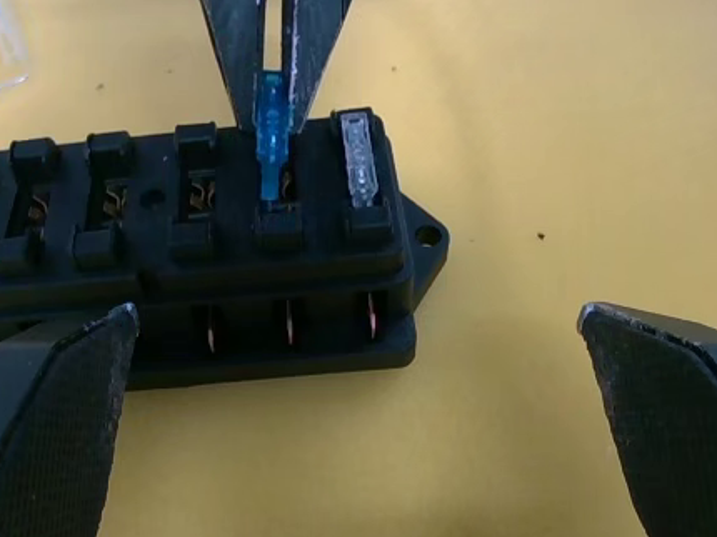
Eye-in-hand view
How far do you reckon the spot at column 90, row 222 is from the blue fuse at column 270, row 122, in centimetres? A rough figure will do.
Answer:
4 centimetres
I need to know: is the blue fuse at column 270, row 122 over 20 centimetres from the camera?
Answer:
No
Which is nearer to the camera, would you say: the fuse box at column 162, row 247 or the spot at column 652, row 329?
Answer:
The spot at column 652, row 329
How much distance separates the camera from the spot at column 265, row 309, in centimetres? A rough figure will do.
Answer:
12 centimetres
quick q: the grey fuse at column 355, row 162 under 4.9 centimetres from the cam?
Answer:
No
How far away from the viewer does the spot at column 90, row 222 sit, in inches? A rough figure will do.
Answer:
5 inches
